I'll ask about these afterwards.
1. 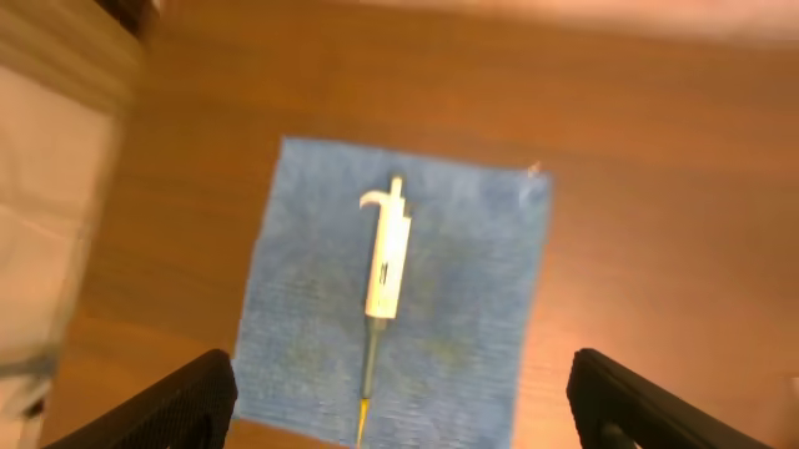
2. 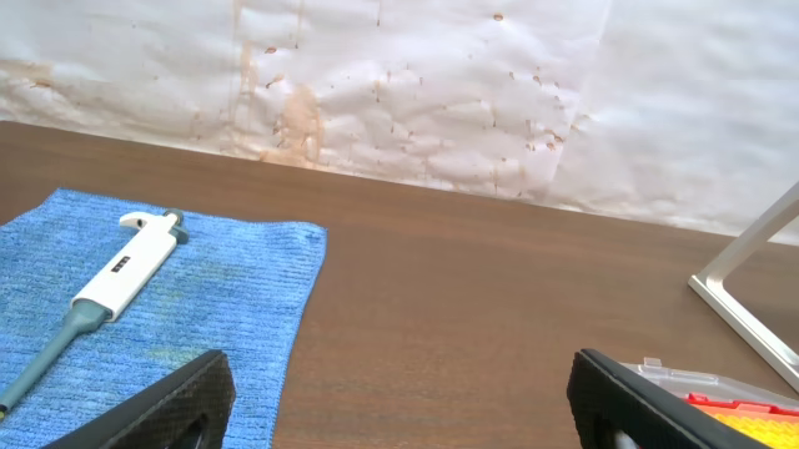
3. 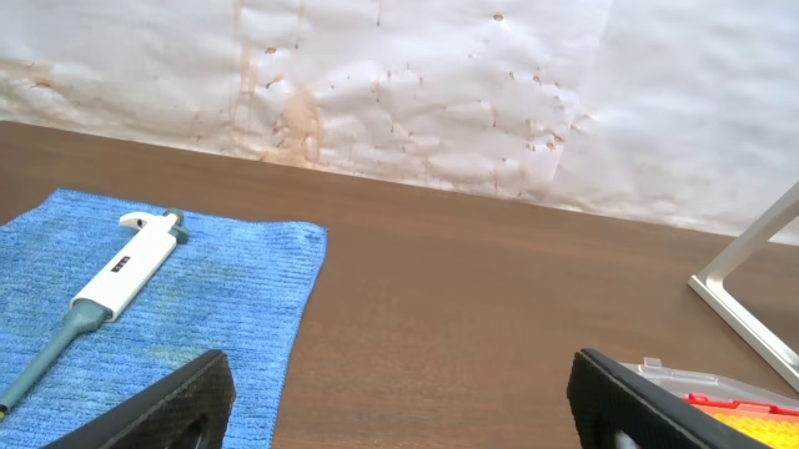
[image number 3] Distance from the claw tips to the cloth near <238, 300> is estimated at 27.8 centimetres.
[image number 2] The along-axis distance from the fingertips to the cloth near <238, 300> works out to 19.8 centimetres.
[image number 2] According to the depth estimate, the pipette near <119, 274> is 31.6 centimetres from the camera.
